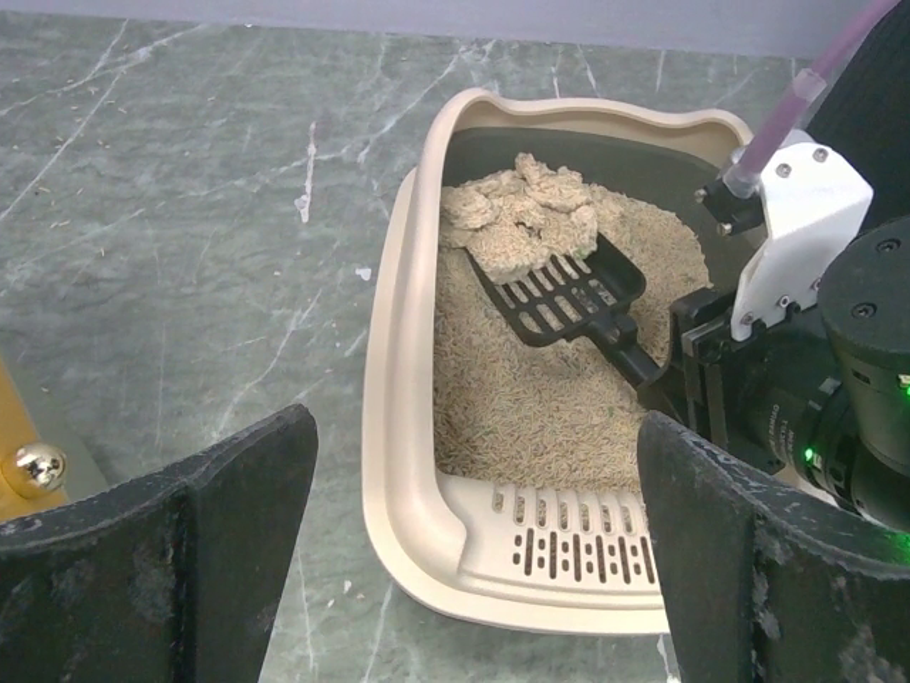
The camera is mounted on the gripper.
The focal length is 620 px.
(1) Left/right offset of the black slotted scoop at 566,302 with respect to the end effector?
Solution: right: 50 mm
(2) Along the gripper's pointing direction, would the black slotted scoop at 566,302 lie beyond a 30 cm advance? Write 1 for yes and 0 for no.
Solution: 0
